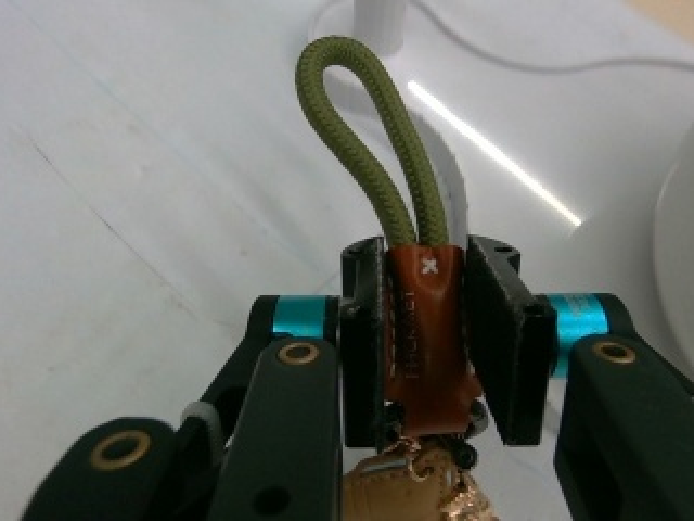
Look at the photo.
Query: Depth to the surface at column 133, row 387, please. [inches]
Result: 6.0
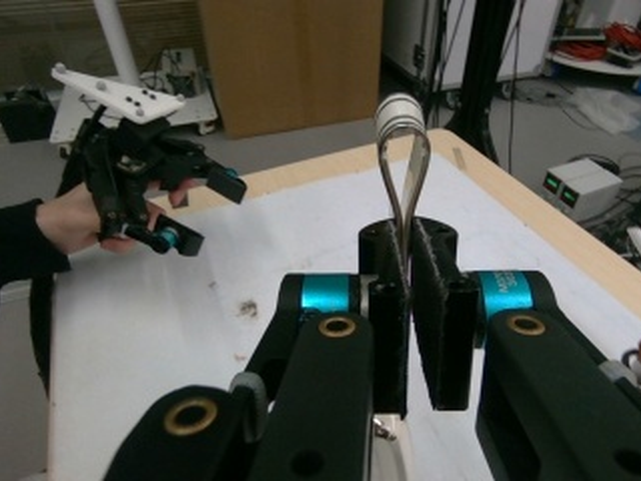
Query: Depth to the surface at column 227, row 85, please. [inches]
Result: 71.0
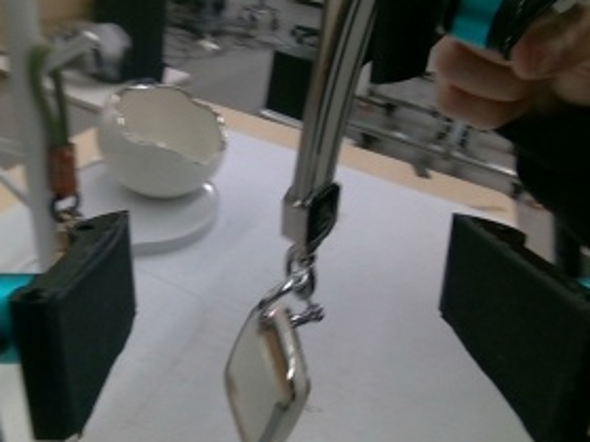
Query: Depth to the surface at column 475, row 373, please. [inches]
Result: 15.2
